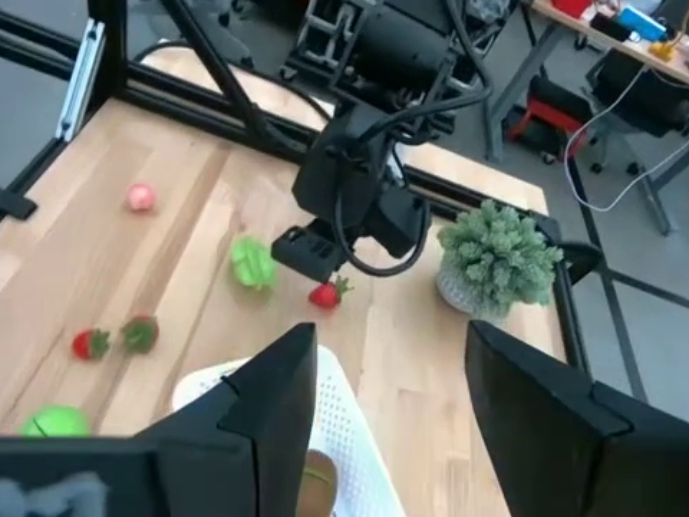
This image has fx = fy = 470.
Less than 1 m between the lens and the surface at (619, 91)?
No.

How far is the surface at (681, 210) from me, looking through this camera, in meters?
3.02 m.

Guess how far the surface at (118, 88) is from the lens. Report lengths in meters.
0.65 m.

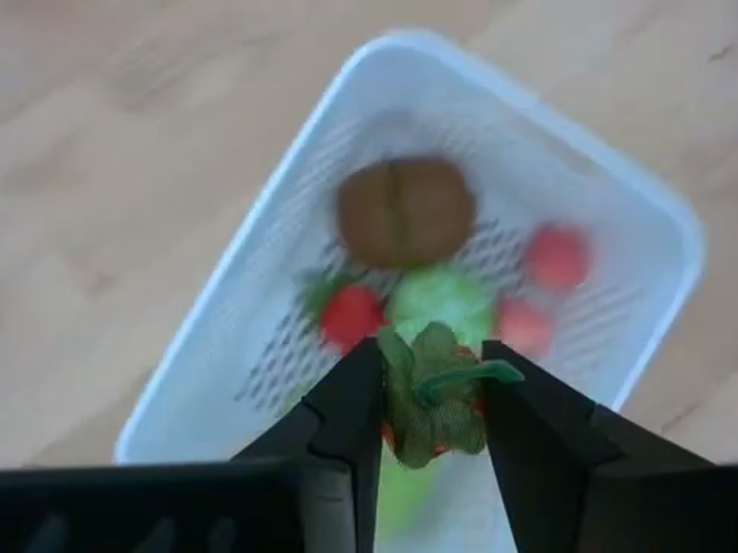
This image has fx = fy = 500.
Less than 0.38 m between the lens and the surface at (635, 205)?
Yes.

How far is the surface at (363, 432) from me, looking through this camera, in meters?
0.07 m.

Guess how far the surface at (56, 85) is from the lens. Report lengths in meters.
0.25 m.

